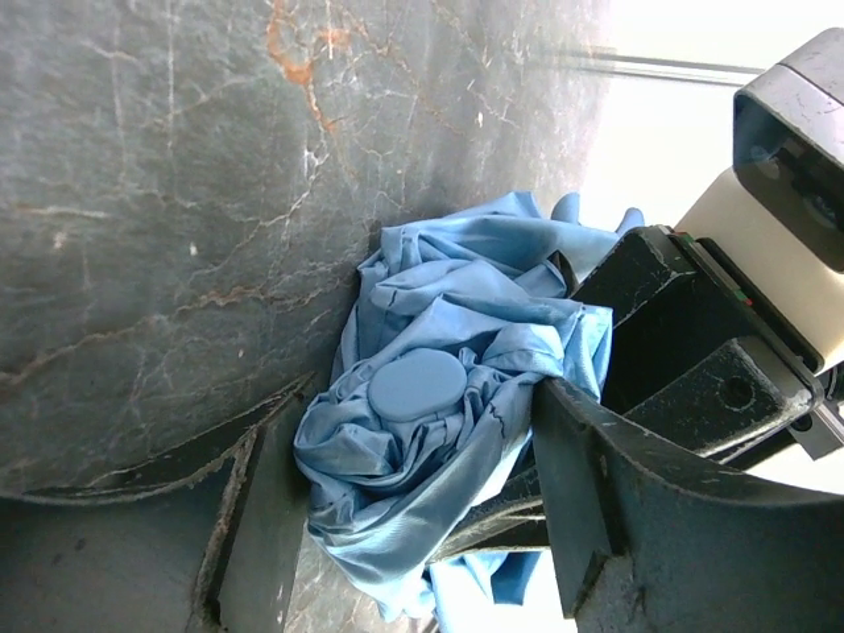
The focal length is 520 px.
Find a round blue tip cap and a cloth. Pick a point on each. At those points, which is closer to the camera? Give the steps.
Round blue tip cap: pixel (417, 385), depth: about 12.2 cm
Cloth: pixel (464, 284), depth: about 14.7 cm
Depths: 12.2 < 14.7
Closer to the camera: round blue tip cap
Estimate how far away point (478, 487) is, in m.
0.120
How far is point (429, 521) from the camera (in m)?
0.119
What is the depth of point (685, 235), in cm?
16.0
